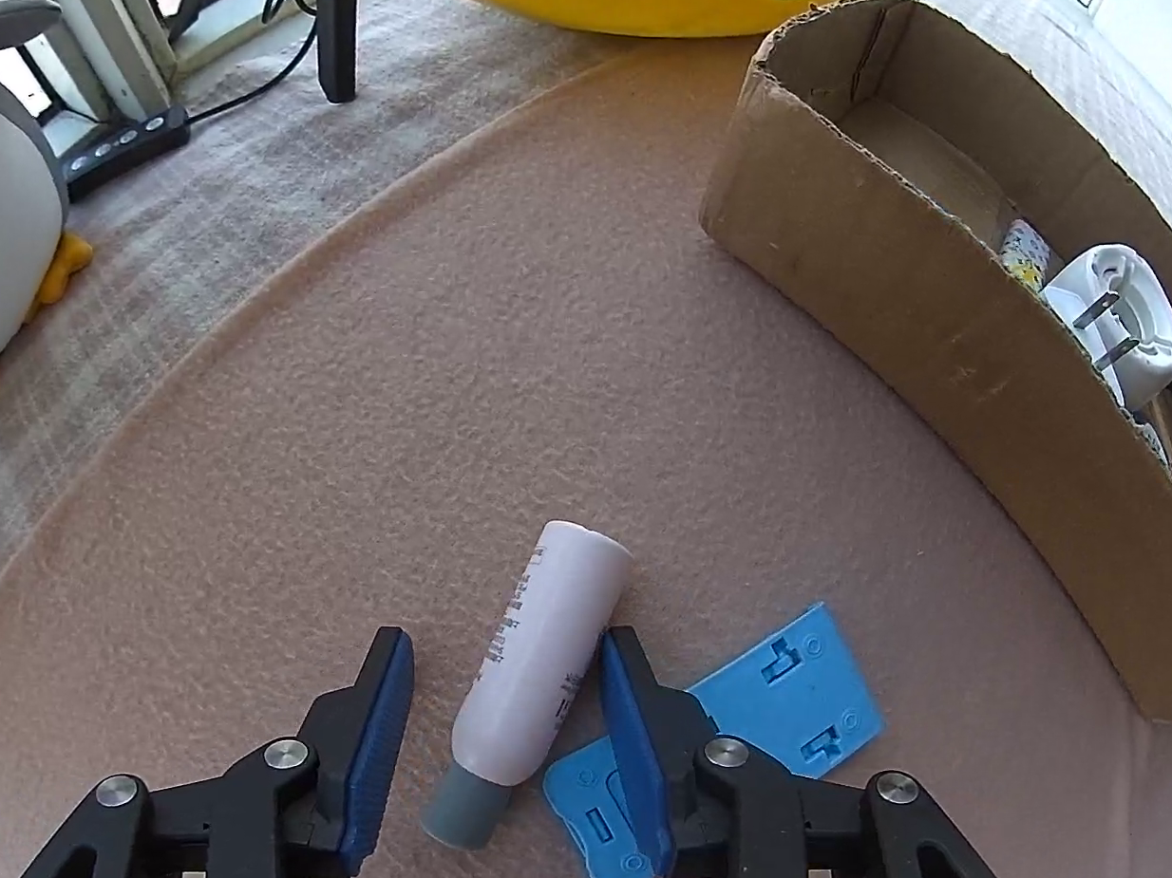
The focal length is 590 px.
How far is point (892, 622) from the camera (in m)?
0.123
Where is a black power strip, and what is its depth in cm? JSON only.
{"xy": [129, 146], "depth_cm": 18.3}
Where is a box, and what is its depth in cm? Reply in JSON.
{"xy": [946, 355], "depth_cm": 11.0}
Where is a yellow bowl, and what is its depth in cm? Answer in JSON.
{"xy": [633, 4], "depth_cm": 14.5}
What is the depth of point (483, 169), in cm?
17.1
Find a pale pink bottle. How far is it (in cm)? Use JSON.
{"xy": [547, 649], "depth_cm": 11.1}
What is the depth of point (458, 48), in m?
0.200
